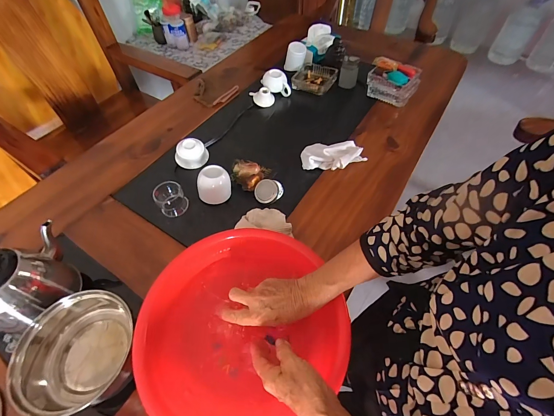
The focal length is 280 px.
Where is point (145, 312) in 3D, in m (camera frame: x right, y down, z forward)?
(-0.203, 0.162, 0.431)

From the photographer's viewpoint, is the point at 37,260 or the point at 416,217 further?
the point at 37,260

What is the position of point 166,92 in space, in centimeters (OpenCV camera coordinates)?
(-55.7, -58.2, 140.4)

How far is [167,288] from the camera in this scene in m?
0.461

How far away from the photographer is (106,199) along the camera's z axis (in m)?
0.655

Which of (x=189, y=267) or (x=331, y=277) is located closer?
(x=331, y=277)

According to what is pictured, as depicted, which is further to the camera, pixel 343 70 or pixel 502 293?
pixel 343 70

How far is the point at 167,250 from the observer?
57.5 centimetres

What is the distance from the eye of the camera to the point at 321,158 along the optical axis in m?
0.688

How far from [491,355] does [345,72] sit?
0.843 meters

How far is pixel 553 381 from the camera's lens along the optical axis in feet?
0.599

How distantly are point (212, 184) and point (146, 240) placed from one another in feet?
0.596

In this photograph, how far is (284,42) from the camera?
1.122 m

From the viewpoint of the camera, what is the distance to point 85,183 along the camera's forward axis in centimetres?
69.2

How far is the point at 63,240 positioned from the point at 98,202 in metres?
0.111

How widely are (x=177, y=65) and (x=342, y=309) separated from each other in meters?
1.150

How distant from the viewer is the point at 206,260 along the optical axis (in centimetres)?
49.3

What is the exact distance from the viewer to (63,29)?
1191mm

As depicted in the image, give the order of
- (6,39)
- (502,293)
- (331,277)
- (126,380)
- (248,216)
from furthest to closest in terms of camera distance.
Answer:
(6,39)
(248,216)
(126,380)
(331,277)
(502,293)

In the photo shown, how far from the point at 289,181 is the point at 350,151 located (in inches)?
6.66

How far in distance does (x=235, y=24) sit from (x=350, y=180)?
1.250 meters

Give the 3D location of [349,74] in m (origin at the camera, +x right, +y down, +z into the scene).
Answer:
(0.226, -0.417, 0.871)

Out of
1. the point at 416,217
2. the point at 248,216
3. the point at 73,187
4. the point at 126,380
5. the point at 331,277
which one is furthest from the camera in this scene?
the point at 73,187
